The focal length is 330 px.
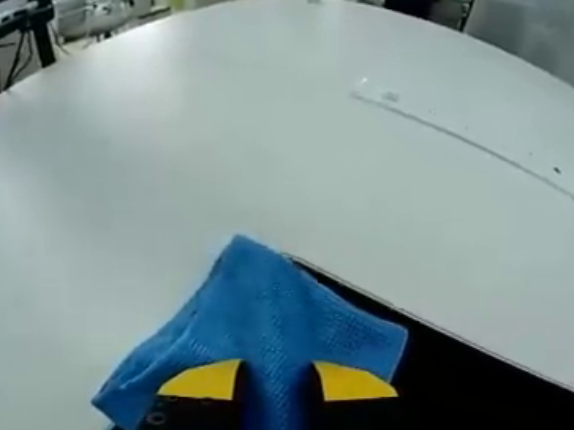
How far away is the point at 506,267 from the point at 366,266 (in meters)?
0.101

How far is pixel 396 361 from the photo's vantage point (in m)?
0.120

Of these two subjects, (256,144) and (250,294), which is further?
(256,144)

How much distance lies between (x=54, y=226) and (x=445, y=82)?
46.1cm

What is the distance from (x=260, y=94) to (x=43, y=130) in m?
0.229

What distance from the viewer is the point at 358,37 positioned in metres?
0.495

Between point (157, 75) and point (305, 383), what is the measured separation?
366mm

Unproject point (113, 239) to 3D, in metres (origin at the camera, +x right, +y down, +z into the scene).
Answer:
(-0.104, 0.015, 0.180)

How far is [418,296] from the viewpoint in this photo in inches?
6.58

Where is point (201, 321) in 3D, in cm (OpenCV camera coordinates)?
(-3.3, 4.2, 12.4)

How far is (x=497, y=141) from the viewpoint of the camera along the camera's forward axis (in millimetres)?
293

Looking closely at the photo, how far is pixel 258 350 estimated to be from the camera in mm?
116

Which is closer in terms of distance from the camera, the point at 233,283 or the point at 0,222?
the point at 233,283

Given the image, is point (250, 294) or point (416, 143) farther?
point (416, 143)

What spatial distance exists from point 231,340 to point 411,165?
0.197m

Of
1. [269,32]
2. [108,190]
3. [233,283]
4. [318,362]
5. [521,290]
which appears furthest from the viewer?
[269,32]

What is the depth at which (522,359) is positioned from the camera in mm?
138

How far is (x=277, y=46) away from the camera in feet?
1.407

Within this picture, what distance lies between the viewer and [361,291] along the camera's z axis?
0.162 m

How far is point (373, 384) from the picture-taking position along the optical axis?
92 millimetres

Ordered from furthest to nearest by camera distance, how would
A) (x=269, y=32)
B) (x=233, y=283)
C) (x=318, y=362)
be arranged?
(x=269, y=32) > (x=233, y=283) > (x=318, y=362)

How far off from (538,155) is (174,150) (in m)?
0.367

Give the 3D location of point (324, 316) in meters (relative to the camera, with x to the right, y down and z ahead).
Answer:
(0.015, 0.040, 0.127)
